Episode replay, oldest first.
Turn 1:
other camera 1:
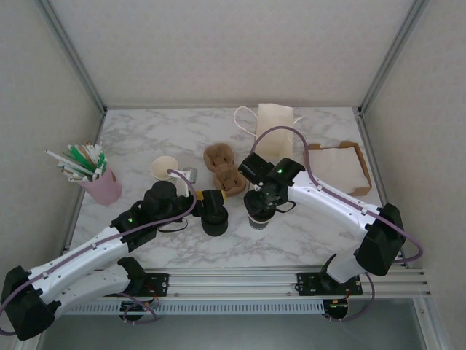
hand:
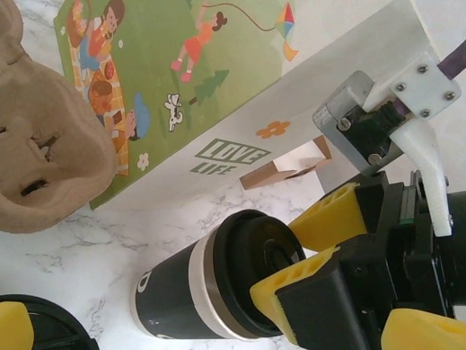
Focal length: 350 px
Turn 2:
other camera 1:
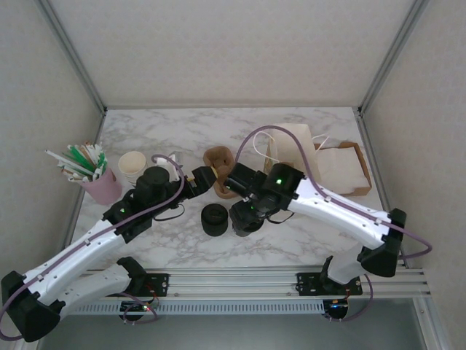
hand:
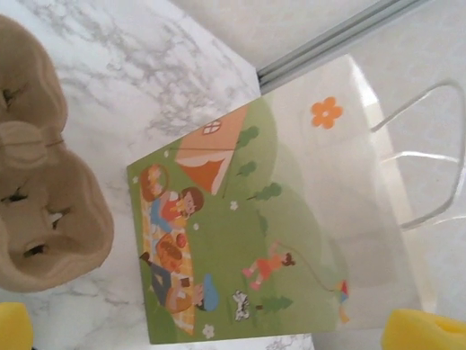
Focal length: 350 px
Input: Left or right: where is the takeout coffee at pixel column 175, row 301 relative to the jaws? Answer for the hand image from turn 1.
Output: Left, judging by the image.
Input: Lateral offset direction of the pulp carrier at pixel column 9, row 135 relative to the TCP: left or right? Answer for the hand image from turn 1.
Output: Easy: left.
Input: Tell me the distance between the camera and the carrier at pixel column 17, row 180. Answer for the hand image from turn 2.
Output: About 268 millimetres from the camera.
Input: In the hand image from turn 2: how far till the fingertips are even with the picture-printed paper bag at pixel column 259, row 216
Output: Around 206 millimetres to go.
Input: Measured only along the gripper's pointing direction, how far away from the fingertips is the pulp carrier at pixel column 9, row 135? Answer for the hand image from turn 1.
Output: 178 millimetres ahead.
